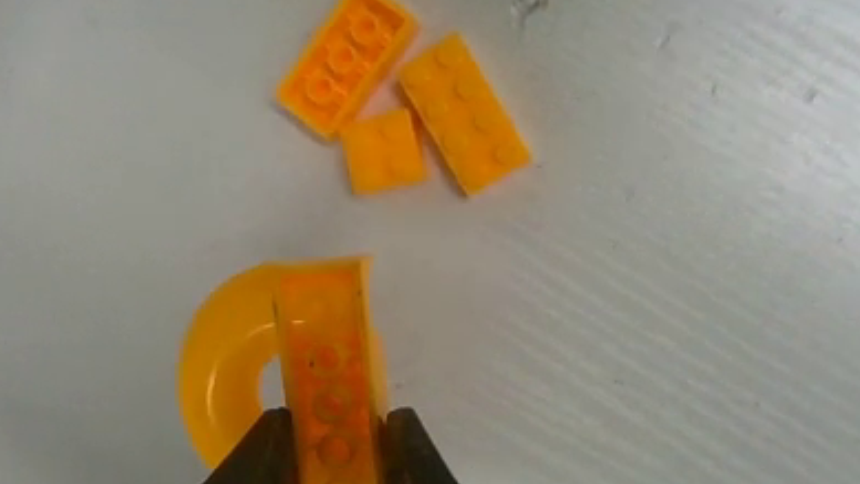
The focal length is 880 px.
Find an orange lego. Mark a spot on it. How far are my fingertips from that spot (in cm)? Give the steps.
Where the fingertips would meet: pixel (342, 429), depth ≈ 14.9 cm
Orange lego: pixel (449, 93), depth ≈ 18.6 cm
Ahead = object depth - fingertip depth = 18.6 - 14.9 = 3.7 cm
Right of the fingertips ≈ 2.1 cm
Down from the fingertips ≈ -6.6 cm
Straight-line distance = sqrt(ahead^2 + right^2 + down^2) = sqrt(3.7^2 + 2.1^2 + (-6.6)^2) = 7.9 cm
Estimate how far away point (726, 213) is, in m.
0.186
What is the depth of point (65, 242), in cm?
21.9
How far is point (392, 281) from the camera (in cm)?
20.3
